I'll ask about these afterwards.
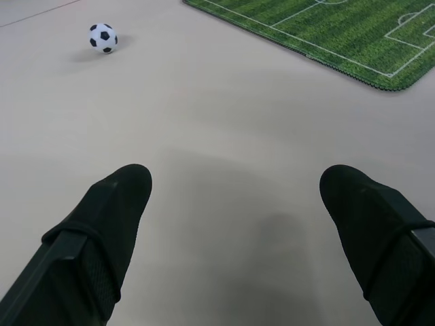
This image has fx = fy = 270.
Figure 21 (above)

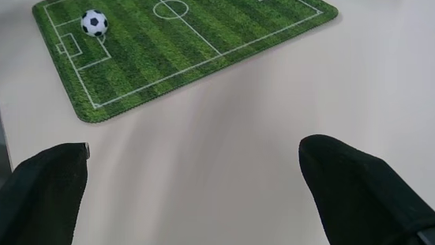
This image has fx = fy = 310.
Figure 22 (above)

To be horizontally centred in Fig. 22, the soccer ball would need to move right.
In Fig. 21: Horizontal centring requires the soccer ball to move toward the right.
